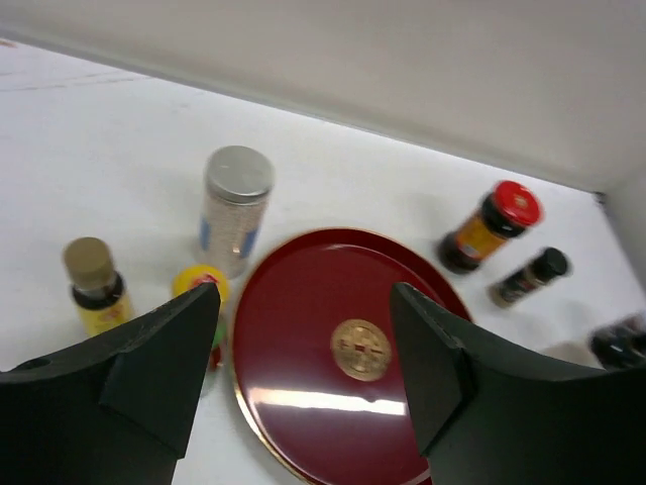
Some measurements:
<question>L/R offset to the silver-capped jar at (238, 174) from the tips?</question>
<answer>0.061 metres left or so.</answer>
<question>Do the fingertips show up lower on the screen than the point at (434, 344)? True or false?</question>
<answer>False.</answer>
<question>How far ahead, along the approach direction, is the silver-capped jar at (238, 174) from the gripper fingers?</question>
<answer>Around 0.179 metres forward.</answer>
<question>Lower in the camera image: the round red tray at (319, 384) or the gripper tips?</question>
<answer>The round red tray at (319, 384) is lower in the camera image.</answer>
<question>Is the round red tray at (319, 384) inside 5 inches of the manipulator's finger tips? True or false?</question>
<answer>false</answer>
